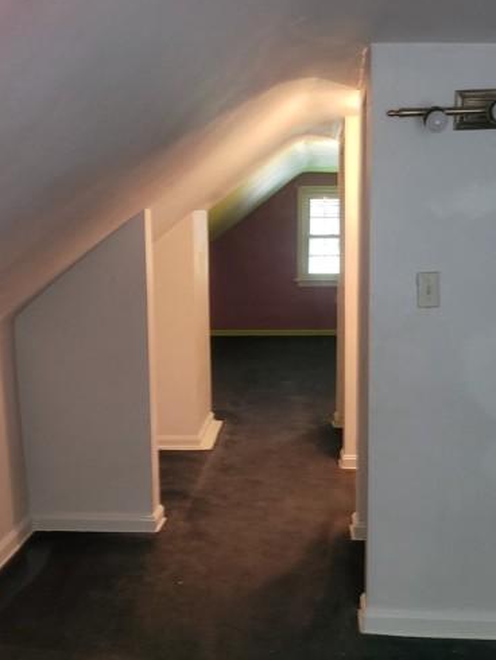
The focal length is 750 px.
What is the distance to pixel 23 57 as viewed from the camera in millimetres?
1184

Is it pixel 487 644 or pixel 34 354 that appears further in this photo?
pixel 34 354

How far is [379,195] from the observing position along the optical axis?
223 centimetres

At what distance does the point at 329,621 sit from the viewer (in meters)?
2.40

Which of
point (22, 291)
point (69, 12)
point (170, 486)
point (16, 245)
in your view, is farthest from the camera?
point (170, 486)

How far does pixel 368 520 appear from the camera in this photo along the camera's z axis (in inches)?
91.7

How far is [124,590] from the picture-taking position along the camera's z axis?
2635mm

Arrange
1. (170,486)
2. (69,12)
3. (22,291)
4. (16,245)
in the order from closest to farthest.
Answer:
(69,12) < (16,245) < (22,291) < (170,486)

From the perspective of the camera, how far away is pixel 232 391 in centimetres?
608

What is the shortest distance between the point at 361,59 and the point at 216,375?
460 cm

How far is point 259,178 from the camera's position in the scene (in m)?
6.14

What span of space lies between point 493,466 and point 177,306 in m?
2.43

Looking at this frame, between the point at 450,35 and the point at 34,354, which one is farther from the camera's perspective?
the point at 34,354

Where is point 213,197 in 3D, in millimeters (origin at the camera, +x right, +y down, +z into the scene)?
(-204, -781, 4498)

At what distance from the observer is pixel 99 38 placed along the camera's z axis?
1.32 meters

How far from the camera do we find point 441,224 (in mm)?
2228

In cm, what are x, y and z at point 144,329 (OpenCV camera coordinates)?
(-42, 0, 308)

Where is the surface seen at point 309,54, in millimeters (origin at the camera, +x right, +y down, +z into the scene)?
(182, -814, 2282)

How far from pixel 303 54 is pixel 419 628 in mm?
1799

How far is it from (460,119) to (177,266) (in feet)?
7.82

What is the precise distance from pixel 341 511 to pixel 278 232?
6160 millimetres

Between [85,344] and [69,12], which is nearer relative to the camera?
[69,12]

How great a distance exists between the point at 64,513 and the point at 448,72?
7.48 ft
